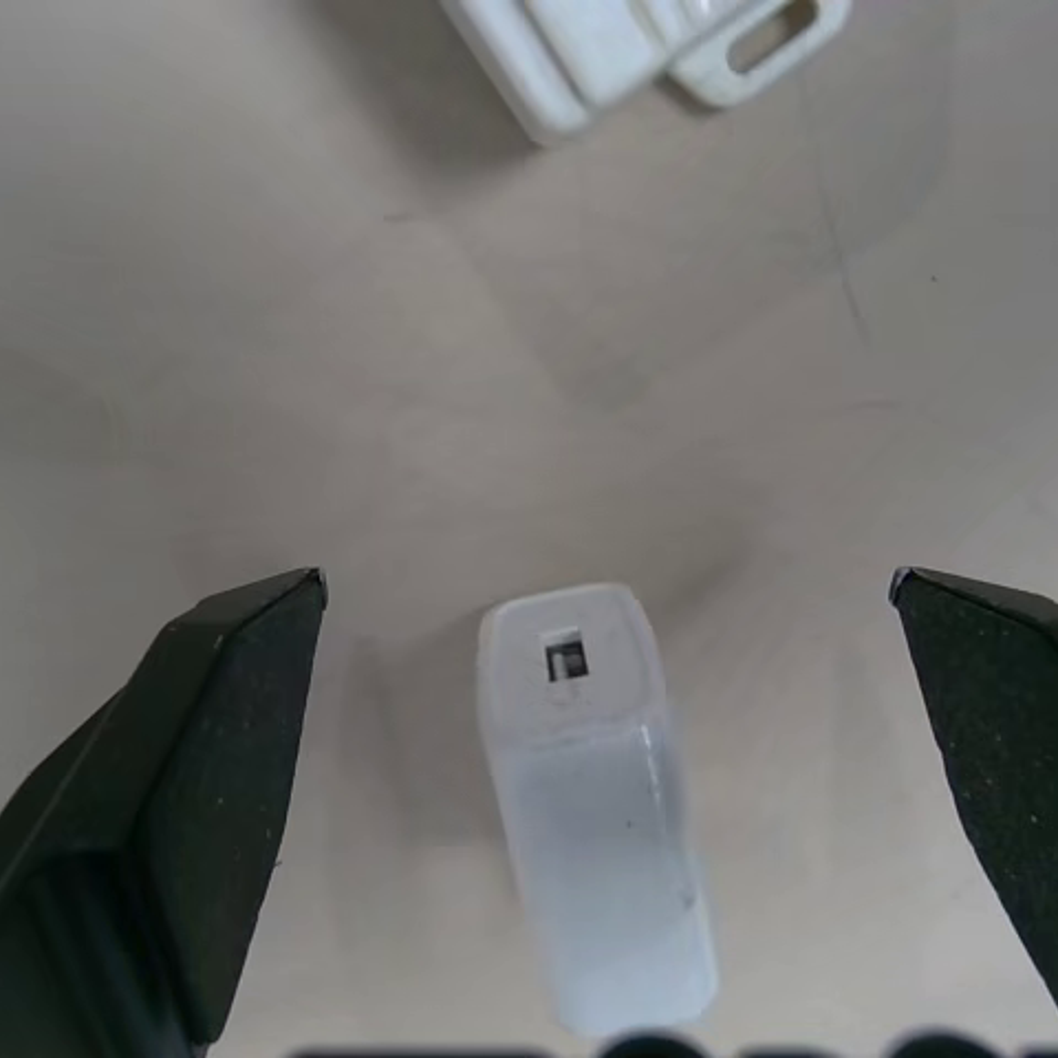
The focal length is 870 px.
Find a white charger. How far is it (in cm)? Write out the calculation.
Position in the image: (596, 796)
Opposite edges: (506, 830), (683, 795)
Span in pixels = sqrt((683 - 506)^2 + (830 - 795)^2) = 180 px
Real span: about 1.9 cm
Distance = focal length * real span / span in pixels = 870 * 1.9 / 180 = 9.2 cm
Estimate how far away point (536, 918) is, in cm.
9.3
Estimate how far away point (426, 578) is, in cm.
11.8
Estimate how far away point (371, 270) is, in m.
0.10
